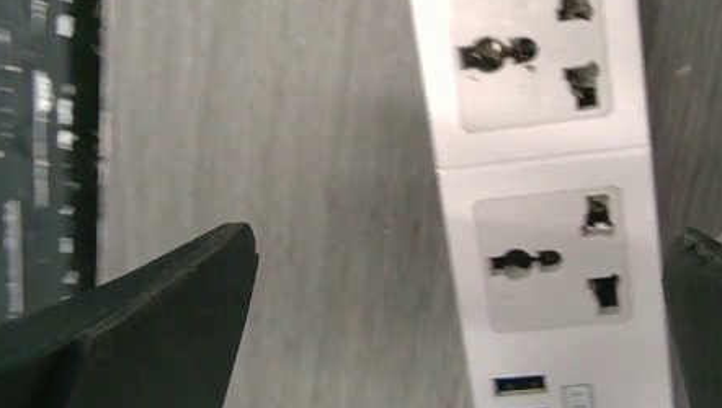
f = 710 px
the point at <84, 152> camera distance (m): 0.221
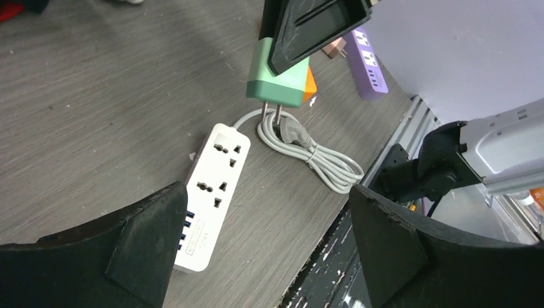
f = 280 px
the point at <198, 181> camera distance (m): 0.285
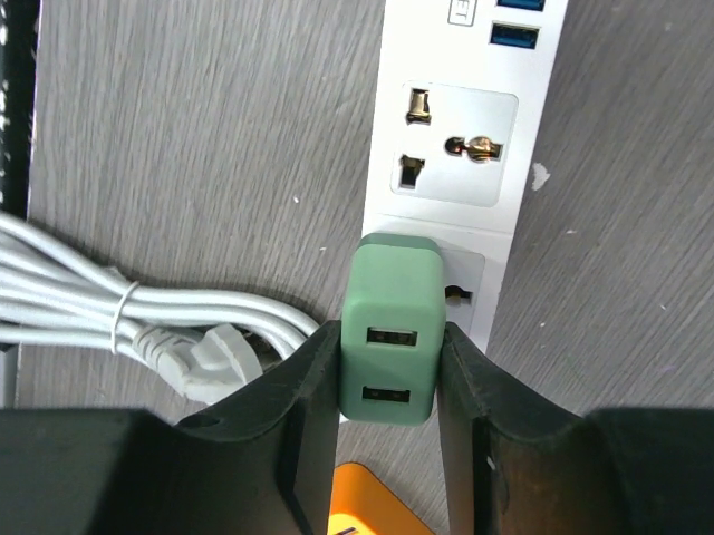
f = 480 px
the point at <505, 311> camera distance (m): 0.209
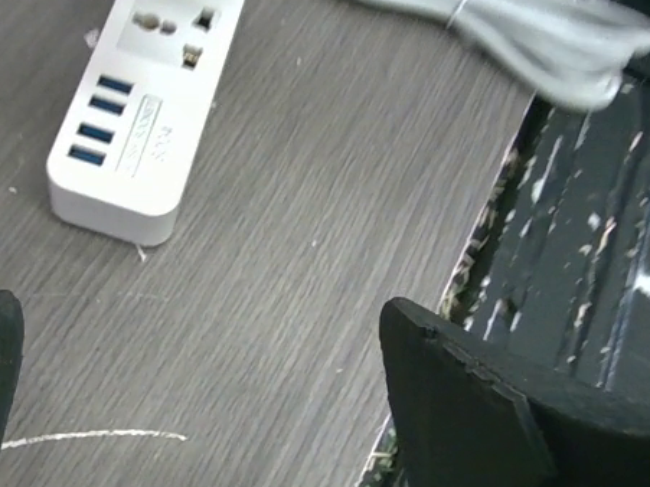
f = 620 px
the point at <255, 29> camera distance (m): 0.297
